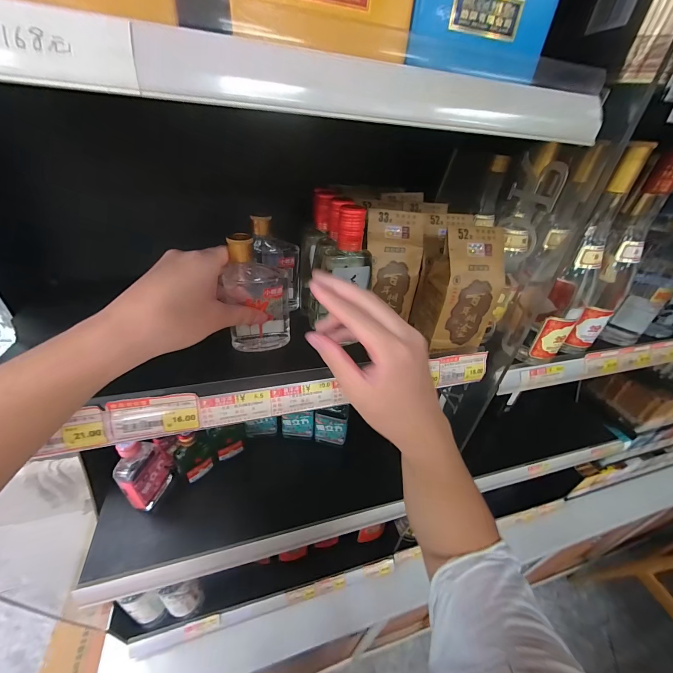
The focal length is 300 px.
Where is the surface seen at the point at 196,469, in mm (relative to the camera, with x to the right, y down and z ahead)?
(-260, 247, 550)

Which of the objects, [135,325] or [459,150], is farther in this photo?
[459,150]

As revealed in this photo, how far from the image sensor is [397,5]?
0.523 feet

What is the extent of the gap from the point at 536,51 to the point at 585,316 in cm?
35.7

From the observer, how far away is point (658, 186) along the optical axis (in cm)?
34.7

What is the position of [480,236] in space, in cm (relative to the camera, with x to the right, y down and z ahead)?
(15.4, -10.7, 31.7)

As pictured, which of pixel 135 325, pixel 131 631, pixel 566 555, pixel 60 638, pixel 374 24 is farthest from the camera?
pixel 566 555

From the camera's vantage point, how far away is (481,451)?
2.947 ft

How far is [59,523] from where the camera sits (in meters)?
1.477

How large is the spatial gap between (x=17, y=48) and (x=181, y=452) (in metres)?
0.528

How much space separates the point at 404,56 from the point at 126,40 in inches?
5.66

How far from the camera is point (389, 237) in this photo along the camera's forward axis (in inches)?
13.70

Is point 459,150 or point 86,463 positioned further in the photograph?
point 86,463

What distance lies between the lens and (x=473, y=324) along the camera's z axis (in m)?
0.345

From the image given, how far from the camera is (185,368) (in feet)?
1.244

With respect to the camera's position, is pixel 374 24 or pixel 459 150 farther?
pixel 459 150

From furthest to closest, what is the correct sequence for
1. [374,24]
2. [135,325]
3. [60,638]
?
[60,638] > [135,325] > [374,24]

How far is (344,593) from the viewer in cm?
74.1

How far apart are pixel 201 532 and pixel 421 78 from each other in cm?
92.3

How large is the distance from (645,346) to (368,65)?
59.7 centimetres

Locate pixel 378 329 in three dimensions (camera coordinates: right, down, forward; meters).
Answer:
(0.032, -0.005, 0.223)

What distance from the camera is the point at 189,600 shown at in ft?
1.932

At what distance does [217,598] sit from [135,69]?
0.914 m
